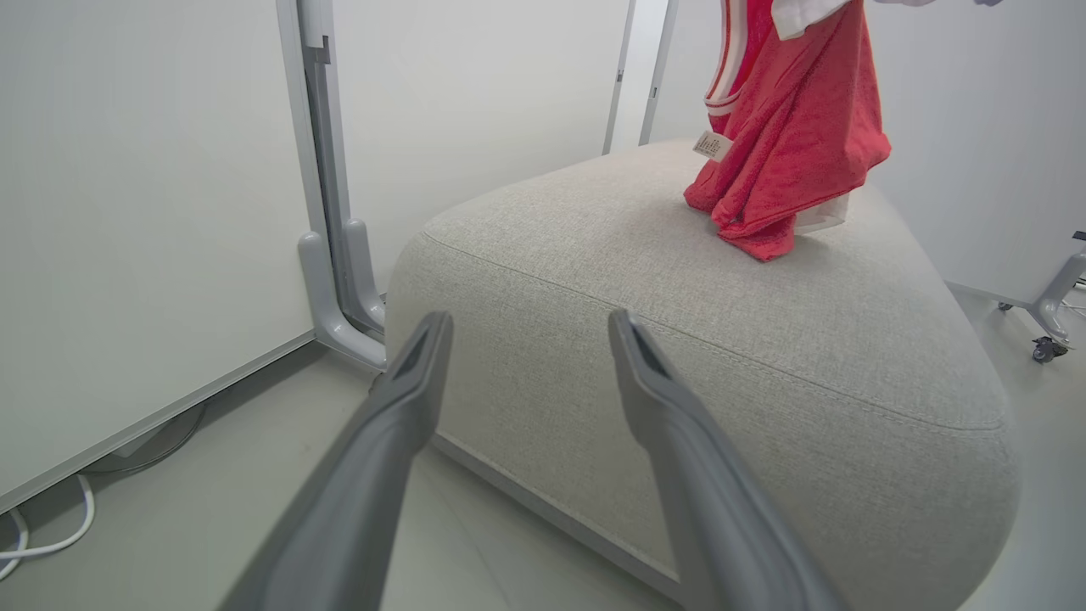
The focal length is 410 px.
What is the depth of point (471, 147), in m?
0.856
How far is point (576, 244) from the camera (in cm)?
37.5
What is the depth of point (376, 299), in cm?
74.6
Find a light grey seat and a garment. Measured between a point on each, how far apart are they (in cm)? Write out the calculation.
Light grey seat: at (820, 342), depth ≈ 28.3 cm
Garment: at (793, 96), depth ≈ 33.2 cm
Gap across the image ≈ 19.7 cm
Depth gap = 33.2 − 28.3 = 4.9 cm
Distance = √(gap across the image² + depth gap²) = √(19.7² + 4.9²) = 20.3 cm
